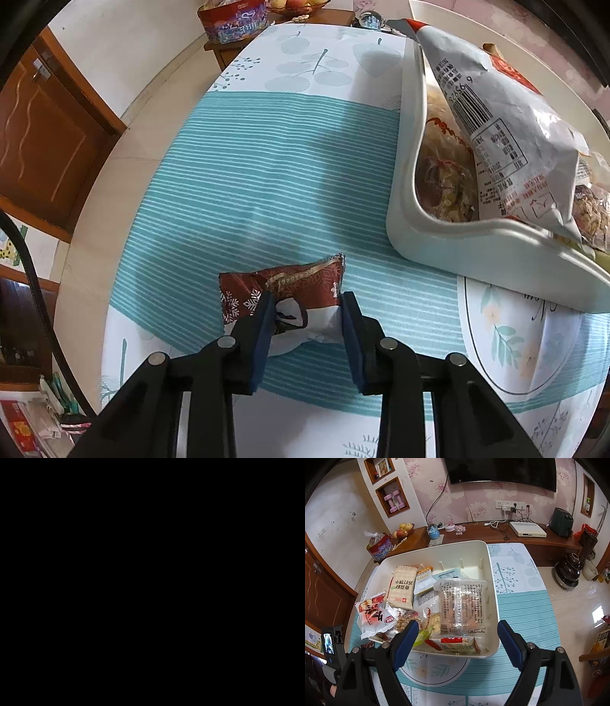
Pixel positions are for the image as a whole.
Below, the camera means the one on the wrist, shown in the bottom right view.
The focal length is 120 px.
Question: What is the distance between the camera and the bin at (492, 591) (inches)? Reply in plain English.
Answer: The bin at (492, 591) is at a depth of 7.2 inches.

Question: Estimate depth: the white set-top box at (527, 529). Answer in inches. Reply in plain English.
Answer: The camera is separated from the white set-top box at (527, 529) by 32.7 inches.

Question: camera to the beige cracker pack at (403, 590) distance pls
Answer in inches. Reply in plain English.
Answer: Measured from the camera, the beige cracker pack at (403, 590) is 9.7 inches away.

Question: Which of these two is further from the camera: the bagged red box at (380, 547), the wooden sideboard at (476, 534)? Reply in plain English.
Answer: Comparing how far the bagged red box at (380, 547) and the wooden sideboard at (476, 534) are from the camera, the farther is the wooden sideboard.

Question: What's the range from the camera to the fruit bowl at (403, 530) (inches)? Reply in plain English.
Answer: The depth at the fruit bowl at (403, 530) is 34.5 inches.

